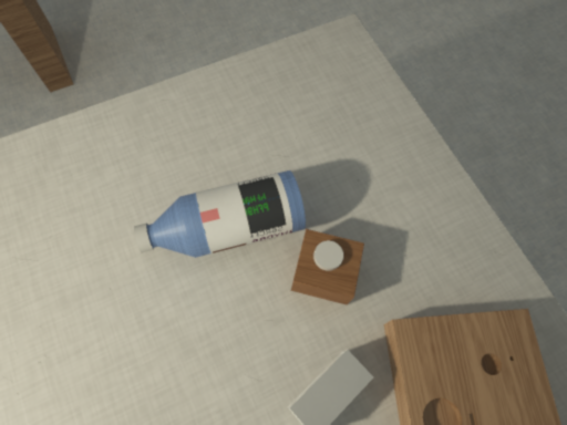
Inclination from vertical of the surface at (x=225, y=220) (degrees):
63°
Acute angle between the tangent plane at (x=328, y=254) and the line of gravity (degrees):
90°
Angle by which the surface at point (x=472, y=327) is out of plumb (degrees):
90°
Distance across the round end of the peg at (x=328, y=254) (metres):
0.03 metres
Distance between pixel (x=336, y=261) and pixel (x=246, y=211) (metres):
0.11 metres
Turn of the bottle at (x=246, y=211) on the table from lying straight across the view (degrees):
16°
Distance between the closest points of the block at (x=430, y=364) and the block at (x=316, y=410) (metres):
0.03 metres
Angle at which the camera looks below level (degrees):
68°
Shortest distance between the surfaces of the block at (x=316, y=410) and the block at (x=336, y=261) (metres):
0.05 metres
